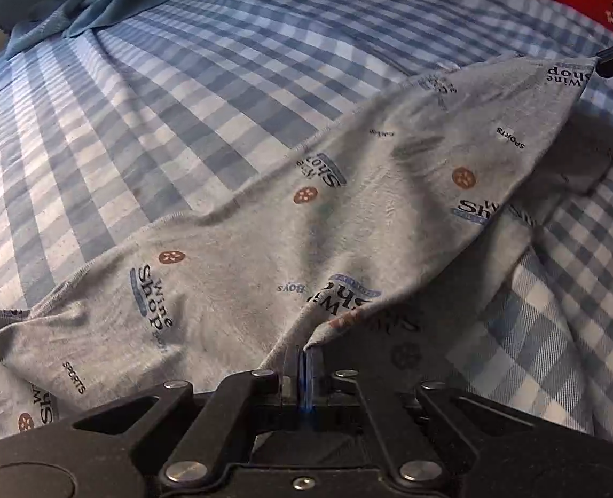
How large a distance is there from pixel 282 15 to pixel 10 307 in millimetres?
433

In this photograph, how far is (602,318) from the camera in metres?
0.206

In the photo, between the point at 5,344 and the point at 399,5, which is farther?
the point at 399,5

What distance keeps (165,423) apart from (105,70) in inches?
20.09

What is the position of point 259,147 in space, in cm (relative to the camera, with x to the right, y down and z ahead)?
(-3.9, -8.4, 32.2)

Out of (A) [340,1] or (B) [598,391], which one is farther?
(A) [340,1]

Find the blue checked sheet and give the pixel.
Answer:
[113, 105]

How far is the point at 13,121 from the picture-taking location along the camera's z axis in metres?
0.438

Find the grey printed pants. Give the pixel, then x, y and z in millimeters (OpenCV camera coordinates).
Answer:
[278,234], at (-16, -8, 222)

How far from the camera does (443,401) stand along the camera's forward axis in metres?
0.084

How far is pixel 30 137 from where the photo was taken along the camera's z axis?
39.8cm

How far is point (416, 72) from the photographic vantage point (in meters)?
0.363

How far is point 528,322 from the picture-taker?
20.2cm

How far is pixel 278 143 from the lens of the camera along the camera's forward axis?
0.322 meters

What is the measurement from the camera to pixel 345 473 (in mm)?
59

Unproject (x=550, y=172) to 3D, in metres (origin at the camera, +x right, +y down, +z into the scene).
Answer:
(0.189, -0.061, 0.265)

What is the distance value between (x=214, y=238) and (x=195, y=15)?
45.7cm

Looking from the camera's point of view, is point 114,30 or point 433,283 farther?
point 114,30

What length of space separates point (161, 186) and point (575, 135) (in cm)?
36.6
